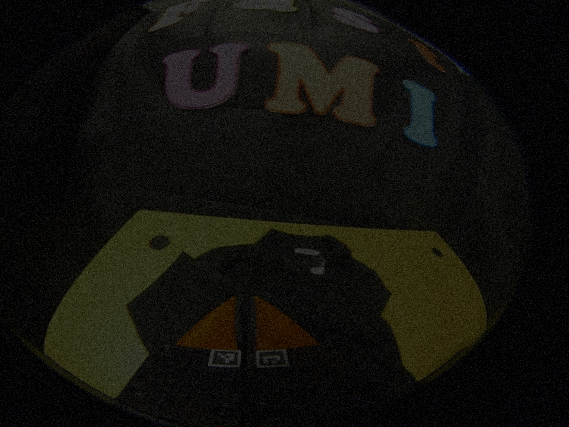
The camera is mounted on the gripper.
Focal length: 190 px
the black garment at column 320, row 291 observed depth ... 28.7 centimetres
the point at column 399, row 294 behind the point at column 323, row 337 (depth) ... 10.8 centimetres
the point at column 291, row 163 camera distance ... 54.1 centimetres
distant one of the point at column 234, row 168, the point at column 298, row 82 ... the point at column 234, row 168
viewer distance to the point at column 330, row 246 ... 39.7 centimetres
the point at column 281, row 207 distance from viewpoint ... 60.7 centimetres
